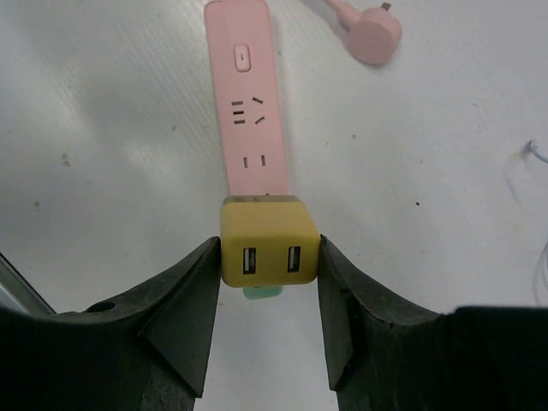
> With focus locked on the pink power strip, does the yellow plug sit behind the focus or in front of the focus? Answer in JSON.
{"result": "in front of the focus"}
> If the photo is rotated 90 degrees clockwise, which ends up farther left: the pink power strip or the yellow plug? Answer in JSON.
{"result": "the yellow plug"}
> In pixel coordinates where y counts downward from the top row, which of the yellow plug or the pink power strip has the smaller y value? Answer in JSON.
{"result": "the pink power strip"}
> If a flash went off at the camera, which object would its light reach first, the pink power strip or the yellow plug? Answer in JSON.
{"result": "the yellow plug"}
